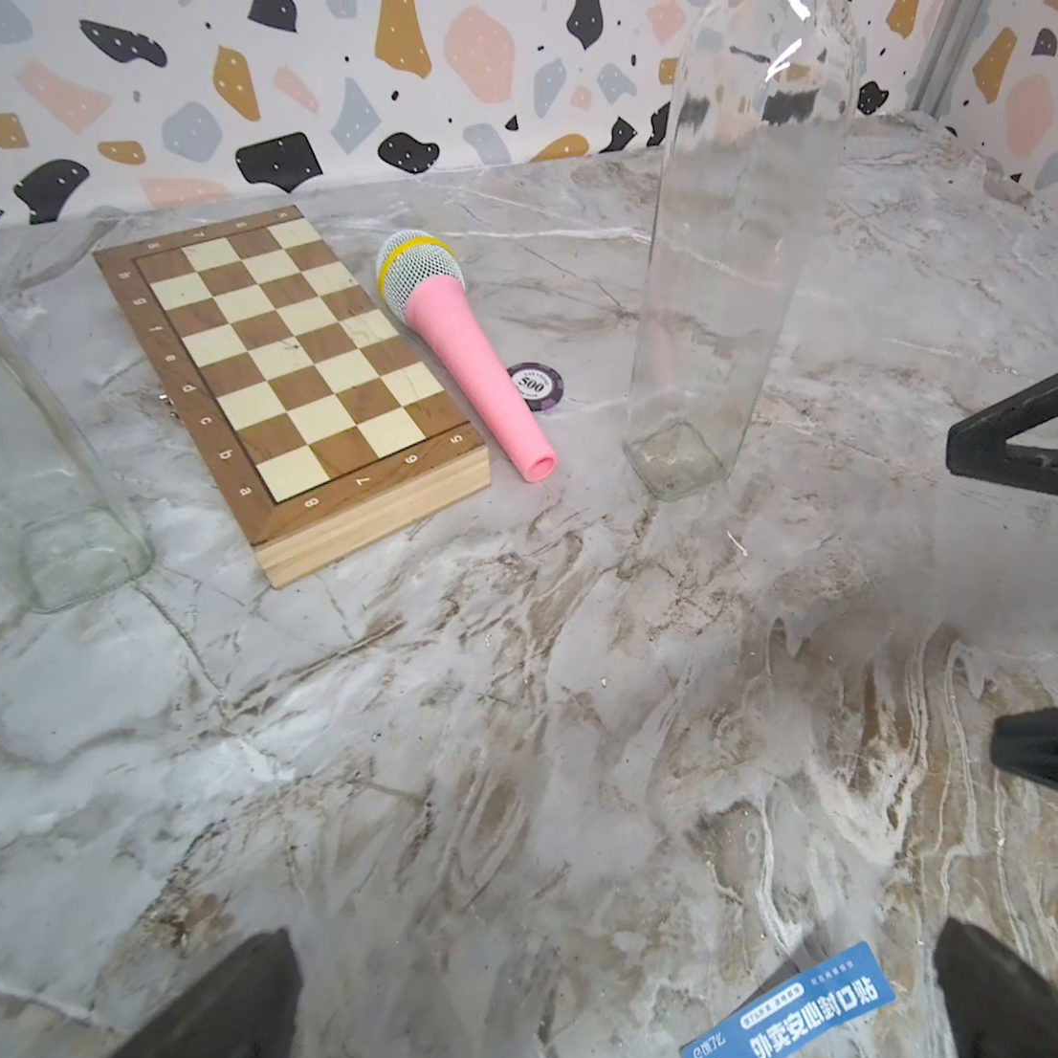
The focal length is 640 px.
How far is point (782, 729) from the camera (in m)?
0.302
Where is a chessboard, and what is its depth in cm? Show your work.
Location: (339, 444)
Edges: (186, 429), (385, 316)
Size in the image = sqrt((385 - 186)^2 + (429 - 316)^2) = 229 px
Actual size ≈ 11.9 cm
Depth = focal length * actual size / size in the image = 640 * 11.9 / 229 = 33.3 cm
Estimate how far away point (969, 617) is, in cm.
34.8
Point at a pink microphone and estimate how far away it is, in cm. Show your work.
Location: (422, 276)
Edges: (395, 233), (526, 480)
Size in the image = sqrt((526 - 395)^2 + (480 - 233)^2) = 280 px
Actual size ≈ 16.4 cm
Depth = focal length * actual size / size in the image = 640 * 16.4 / 280 = 37.5 cm
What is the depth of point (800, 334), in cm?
46.0
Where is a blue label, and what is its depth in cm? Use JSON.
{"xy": [843, 990], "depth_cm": 24.8}
